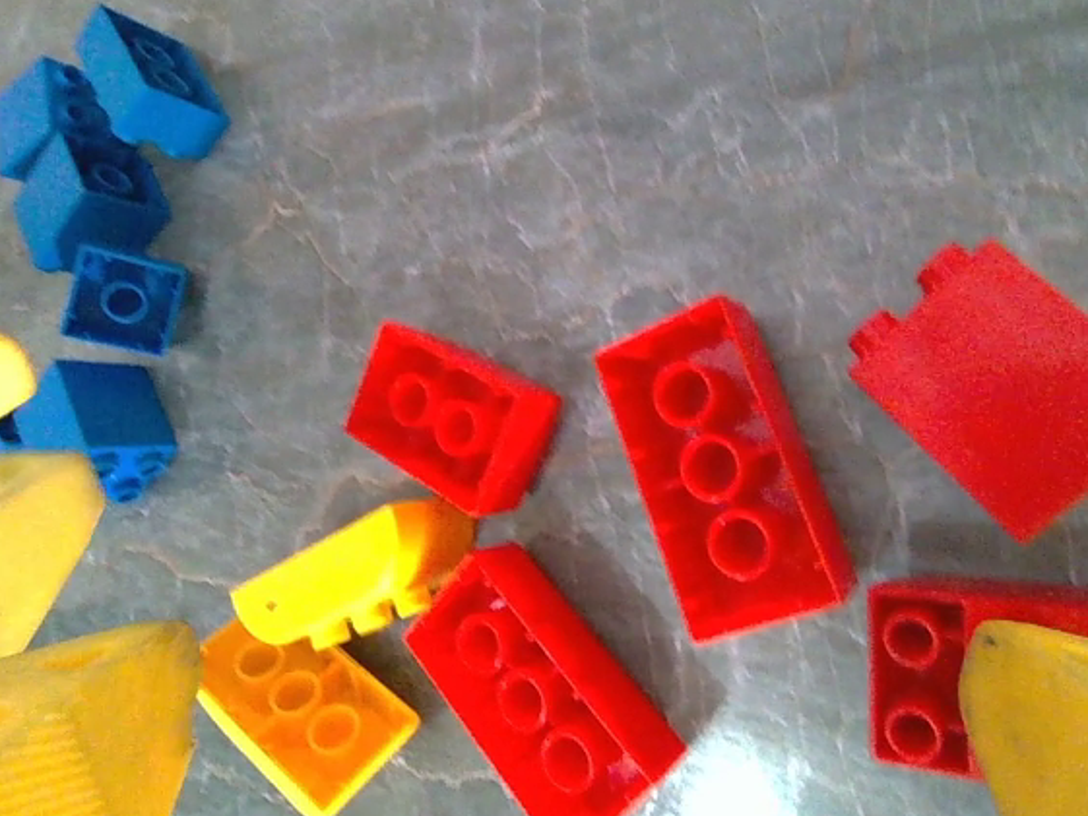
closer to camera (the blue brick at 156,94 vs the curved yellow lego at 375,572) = curved yellow lego
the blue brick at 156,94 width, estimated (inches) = 2.2
